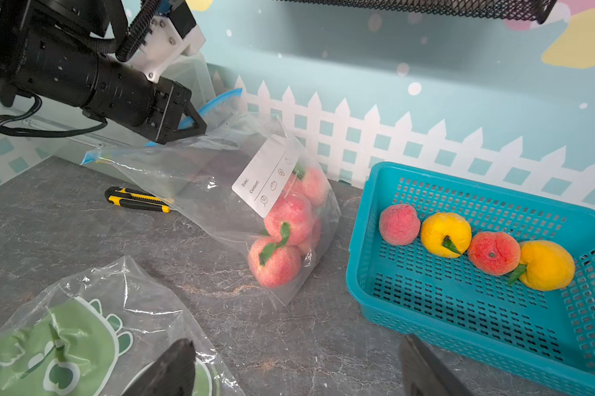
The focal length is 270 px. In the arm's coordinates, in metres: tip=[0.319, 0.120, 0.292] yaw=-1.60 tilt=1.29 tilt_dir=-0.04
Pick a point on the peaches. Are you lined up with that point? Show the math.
Peaches: at (276, 263)
Where the gripper would land if lowered straight down: below the image
Offset right in the image: about -0.023 m
Offset up in the image: about 0.193 m
Image right, in the arm's axes = (cos(yaw), sin(yaw)) = (cos(-1.60), sin(-1.60)) = (-0.029, -1.000)
Image up, in the arm's axes = (-sin(yaw), cos(yaw)) = (1.000, -0.029)
Move = offset right * image right + offset up * image up = -0.023 * (-0.029, -1.000) + 0.193 * (1.000, -0.029) = (0.194, 0.017) m
Goal = tip + move = (0.319, 0.120) + (0.194, 0.017) = (0.513, 0.137) m
Length of the move = sqrt(0.194^2 + 0.017^2) = 0.195 m
Lined up (within 0.02 m)? 0.195 >= 0.02, so no
